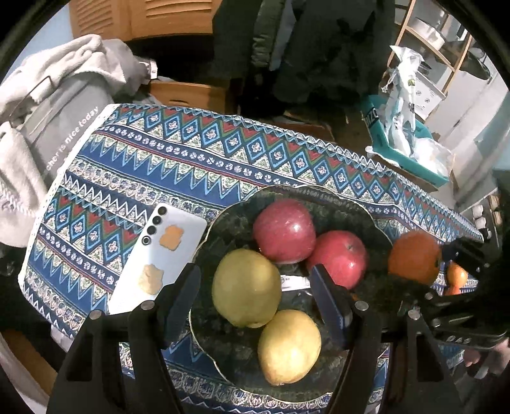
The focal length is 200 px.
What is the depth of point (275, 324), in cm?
15.9
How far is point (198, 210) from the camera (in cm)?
24.8
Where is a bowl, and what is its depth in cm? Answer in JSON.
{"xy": [229, 345], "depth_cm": 17.7}
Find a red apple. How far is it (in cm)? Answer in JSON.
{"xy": [284, 230], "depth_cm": 18.1}
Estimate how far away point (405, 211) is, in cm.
26.7
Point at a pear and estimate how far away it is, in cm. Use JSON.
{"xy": [247, 285], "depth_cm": 16.3}
